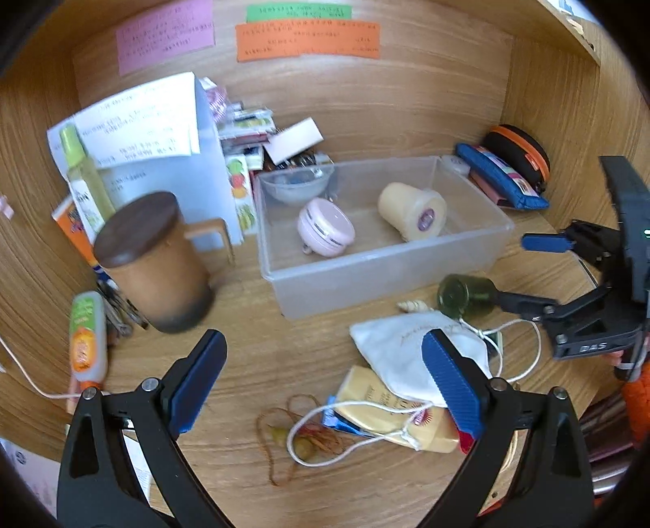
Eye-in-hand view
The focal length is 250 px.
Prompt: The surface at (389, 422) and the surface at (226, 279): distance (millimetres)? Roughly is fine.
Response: 216 mm

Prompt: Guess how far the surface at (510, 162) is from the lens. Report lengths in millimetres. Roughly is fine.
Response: 344 mm

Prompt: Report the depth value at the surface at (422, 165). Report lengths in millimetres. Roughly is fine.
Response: 315 mm

